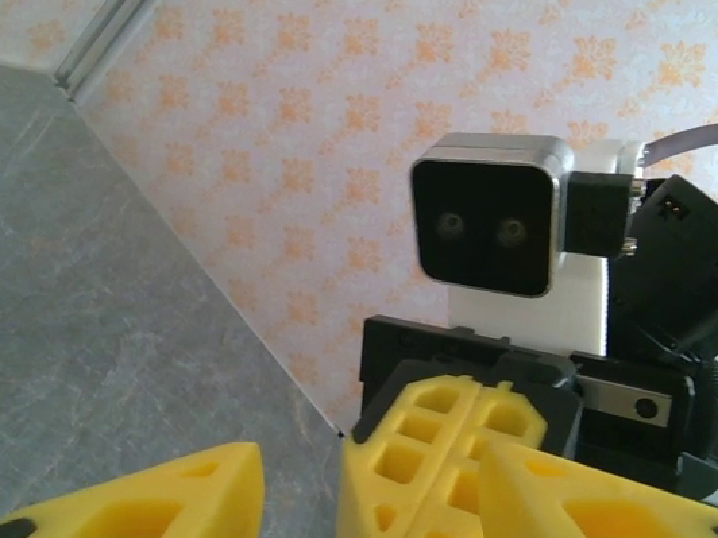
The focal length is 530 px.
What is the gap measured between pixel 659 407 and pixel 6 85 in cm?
75.4

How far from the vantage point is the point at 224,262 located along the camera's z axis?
31.06 inches

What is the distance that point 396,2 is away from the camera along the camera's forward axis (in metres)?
0.66

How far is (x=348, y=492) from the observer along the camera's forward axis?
122 millimetres

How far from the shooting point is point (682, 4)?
0.57 meters

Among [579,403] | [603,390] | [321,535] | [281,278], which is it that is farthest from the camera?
[281,278]

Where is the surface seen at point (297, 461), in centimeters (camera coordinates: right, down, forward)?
(-7.0, 21.9, 60.1)

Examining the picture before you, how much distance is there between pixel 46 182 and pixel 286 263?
1.026 feet

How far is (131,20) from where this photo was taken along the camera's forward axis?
0.74 m

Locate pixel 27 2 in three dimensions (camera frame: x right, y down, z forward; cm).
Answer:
(-40.8, -32.9, 65.0)

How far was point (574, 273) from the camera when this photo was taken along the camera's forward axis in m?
0.16

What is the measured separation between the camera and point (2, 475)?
36.3 centimetres

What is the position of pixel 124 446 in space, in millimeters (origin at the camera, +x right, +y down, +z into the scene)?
(-199, 151, 449)

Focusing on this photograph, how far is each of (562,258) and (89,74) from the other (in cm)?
82.6

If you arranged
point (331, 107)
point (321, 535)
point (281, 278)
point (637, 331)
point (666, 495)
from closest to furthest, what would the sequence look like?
point (666, 495) < point (637, 331) < point (321, 535) < point (331, 107) < point (281, 278)

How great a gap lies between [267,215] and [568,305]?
630mm

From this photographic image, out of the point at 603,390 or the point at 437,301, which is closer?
the point at 603,390

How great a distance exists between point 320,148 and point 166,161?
24.3 cm

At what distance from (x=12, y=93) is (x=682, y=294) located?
28.75 inches

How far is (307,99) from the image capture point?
0.71 meters

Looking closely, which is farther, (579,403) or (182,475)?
(579,403)

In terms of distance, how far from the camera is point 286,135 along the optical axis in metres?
0.73

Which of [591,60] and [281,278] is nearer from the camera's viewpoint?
[591,60]
